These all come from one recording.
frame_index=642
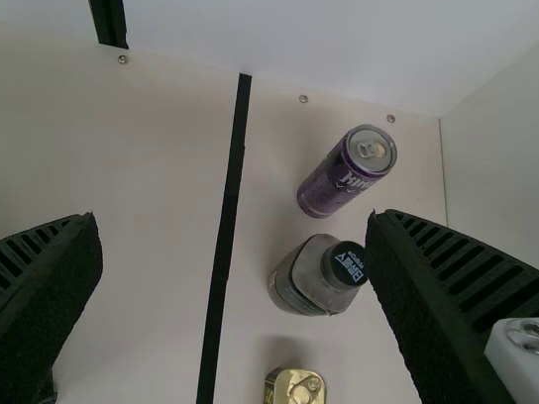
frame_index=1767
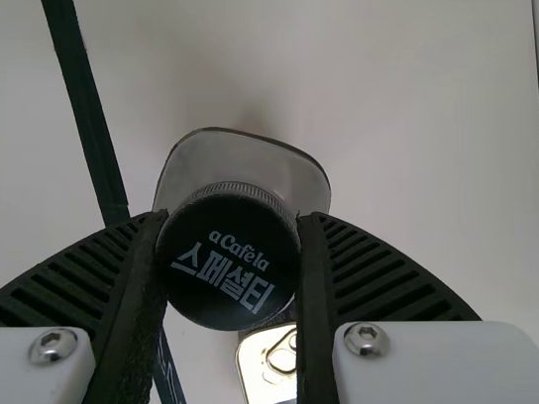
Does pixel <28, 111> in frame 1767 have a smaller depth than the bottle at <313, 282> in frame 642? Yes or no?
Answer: Yes.
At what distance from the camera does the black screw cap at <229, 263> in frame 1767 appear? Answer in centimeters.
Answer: Around 9.6 centimeters.
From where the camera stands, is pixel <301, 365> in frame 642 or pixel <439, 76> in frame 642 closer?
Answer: Pixel <301, 365> in frame 642.
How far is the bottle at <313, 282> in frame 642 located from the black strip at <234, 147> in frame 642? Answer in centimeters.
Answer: Around 23.7 centimeters.
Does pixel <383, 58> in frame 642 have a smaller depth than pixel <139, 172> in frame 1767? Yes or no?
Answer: No.
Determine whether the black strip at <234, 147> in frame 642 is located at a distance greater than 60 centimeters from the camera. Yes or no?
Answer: No.
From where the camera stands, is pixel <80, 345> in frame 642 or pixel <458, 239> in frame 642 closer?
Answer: Pixel <458, 239> in frame 642.
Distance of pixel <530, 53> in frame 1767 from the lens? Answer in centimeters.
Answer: Around 26.8 centimeters.
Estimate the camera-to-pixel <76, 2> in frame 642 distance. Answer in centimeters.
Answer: Around 45.6 centimeters.
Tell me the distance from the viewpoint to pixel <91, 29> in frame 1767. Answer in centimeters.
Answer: Around 24.2 centimeters.
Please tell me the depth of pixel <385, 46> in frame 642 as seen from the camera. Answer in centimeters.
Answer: Around 48.8 centimeters.
